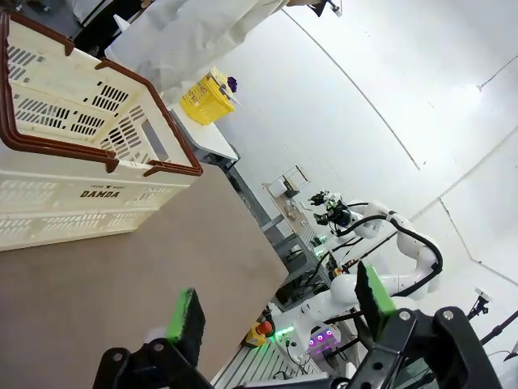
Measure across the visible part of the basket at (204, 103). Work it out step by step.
Actual span ≈ 22.3 cm
Edges: (185, 110), (221, 91)
Apparent span = √((221 - 185)² + (110 - 91)²) = 41 px
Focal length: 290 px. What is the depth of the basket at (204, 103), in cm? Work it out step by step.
Distance = focal length × actual span / apparent span = 290 × 22.3 / 41 = 157.7 cm
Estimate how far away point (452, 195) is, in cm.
398.1
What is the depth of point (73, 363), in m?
0.29
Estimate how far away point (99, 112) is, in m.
0.54
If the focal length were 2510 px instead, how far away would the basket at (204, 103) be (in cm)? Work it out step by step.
Distance = focal length × actual span / apparent span = 2510 × 22.3 / 41 = 1365.2 cm
